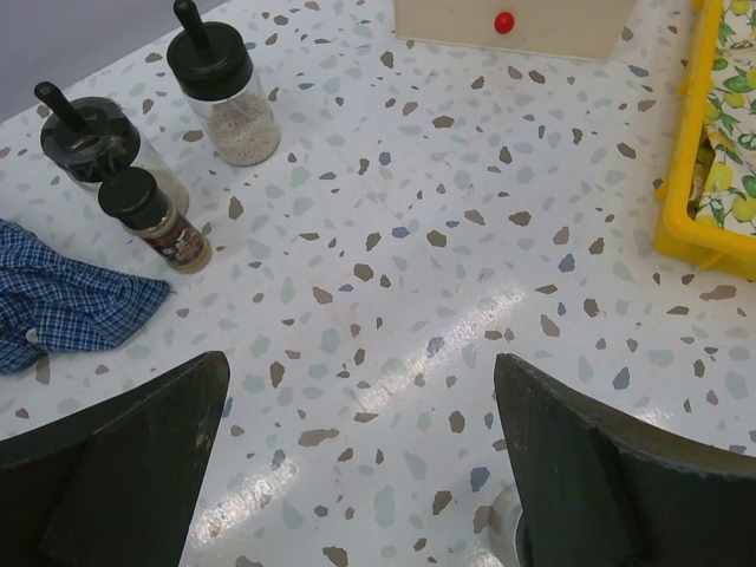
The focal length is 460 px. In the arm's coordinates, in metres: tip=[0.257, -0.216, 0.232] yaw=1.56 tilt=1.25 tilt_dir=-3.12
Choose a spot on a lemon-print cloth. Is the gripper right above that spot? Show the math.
Lemon-print cloth: at (728, 201)
Where the gripper would land: (394, 434)
Error right in the image: about 0.265 m
Error up in the image: about 0.166 m
Image right, in the arm's axes = (cos(yaw), sin(yaw)) = (cos(1.56), sin(1.56)) = (0.011, 1.000)
Image up, in the arm's axes = (-sin(yaw), cos(yaw)) = (-1.000, 0.011)
Move = error right * image right + error up * image up = 0.265 * (0.011, 1.000) + 0.166 * (-1.000, 0.011) = (-0.163, 0.267) m
Target = tip + move = (0.257, -0.216) + (-0.163, 0.267) = (0.094, 0.051) m
Distance to move = sqrt((-0.163)^2 + 0.267^2) = 0.313 m
Lined up (within 0.02 m)? 0.313 >= 0.02, so no
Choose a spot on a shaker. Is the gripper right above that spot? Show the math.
Shaker: at (208, 58)
Where the gripper would land: (394, 434)
Error right in the image: about -0.135 m
Error up in the image: about 0.267 m
Image right, in the arm's axes = (cos(yaw), sin(yaw)) = (cos(1.56), sin(1.56)) = (0.011, 1.000)
Image up, in the arm's axes = (-sin(yaw), cos(yaw)) = (-1.000, 0.011)
Move = error right * image right + error up * image up = -0.135 * (0.011, 1.000) + 0.267 * (-1.000, 0.011) = (-0.268, -0.132) m
Target = tip + move = (0.257, -0.216) + (-0.268, -0.132) = (-0.011, -0.348) m
Distance to move = sqrt((-0.268)^2 + (-0.132)^2) = 0.299 m
Lined up (within 0.02 m)? 0.299 >= 0.02, so no
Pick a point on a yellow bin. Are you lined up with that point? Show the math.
Yellow bin: at (710, 247)
Where the gripper would land: (394, 434)
Error right in the image: about 0.237 m
Error up in the image: about 0.124 m
Image right, in the arm's axes = (cos(yaw), sin(yaw)) = (cos(1.56), sin(1.56)) = (0.011, 1.000)
Image up, in the arm's axes = (-sin(yaw), cos(yaw)) = (-1.000, 0.011)
Move = error right * image right + error up * image up = 0.237 * (0.011, 1.000) + 0.124 * (-1.000, 0.011) = (-0.121, 0.238) m
Target = tip + move = (0.257, -0.216) + (-0.121, 0.238) = (0.136, 0.022) m
Distance to move = sqrt((-0.121)^2 + 0.238^2) = 0.267 m
Lined up (within 0.02 m)? 0.267 >= 0.02, so no
